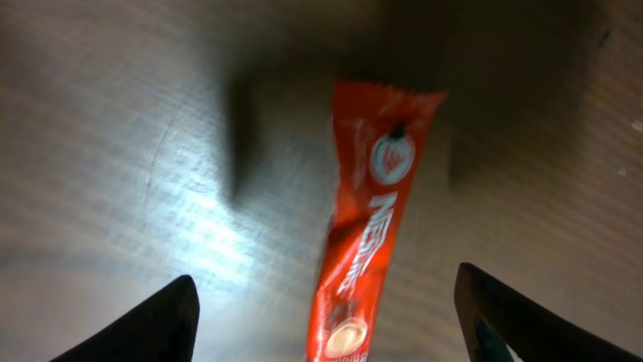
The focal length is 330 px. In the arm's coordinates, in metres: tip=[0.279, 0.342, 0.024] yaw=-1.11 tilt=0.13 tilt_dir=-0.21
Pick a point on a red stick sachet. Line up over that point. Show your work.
Red stick sachet: at (367, 221)
Going straight down, the gripper lands at: (311, 242)
Offset right in the picture: about 0.018 m
Offset up in the picture: about 0.016 m
Picture right, in the arm's axes = (cos(yaw), sin(yaw)) = (cos(-1.11), sin(-1.11)) = (0.445, -0.896)
Picture up, in the arm's axes = (-sin(yaw), cos(yaw)) = (0.896, 0.445)
Move = offset right * picture right + offset up * picture up = 0.018 * (0.445, -0.896) + 0.016 * (0.896, 0.445) = (0.022, -0.009) m
Target = tip + move = (0.279, 0.342) + (0.022, -0.009) = (0.301, 0.333) m
Distance to move = sqrt(0.022^2 + (-0.009)^2) = 0.024 m
Lined up before moving (within 0.02 m)? 0.024 >= 0.02, so no
